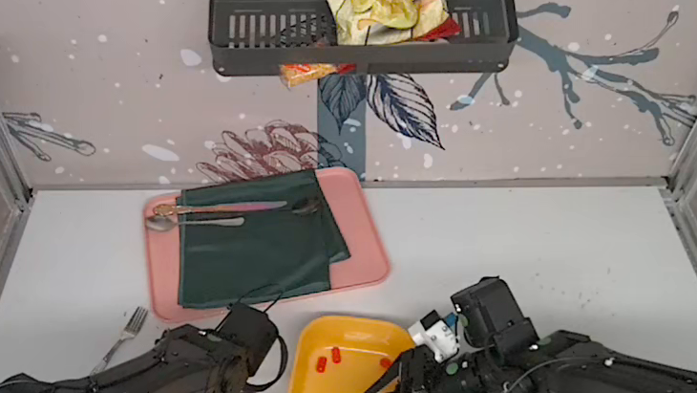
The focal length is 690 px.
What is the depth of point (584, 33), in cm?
109.1
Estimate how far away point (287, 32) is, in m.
1.073
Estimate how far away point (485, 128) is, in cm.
121.6
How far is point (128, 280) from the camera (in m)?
1.103
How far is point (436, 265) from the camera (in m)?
1.111
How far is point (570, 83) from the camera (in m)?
1.157
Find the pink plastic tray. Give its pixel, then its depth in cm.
(348, 194), 121.6 cm
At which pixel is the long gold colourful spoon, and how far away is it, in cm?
(160, 209), 119.2 cm
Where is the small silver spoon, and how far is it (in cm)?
(157, 221), 116.2 cm
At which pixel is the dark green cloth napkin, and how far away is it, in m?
(239, 258), 1.134 m
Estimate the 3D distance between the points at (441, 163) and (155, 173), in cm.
51.9
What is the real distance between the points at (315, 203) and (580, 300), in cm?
45.4
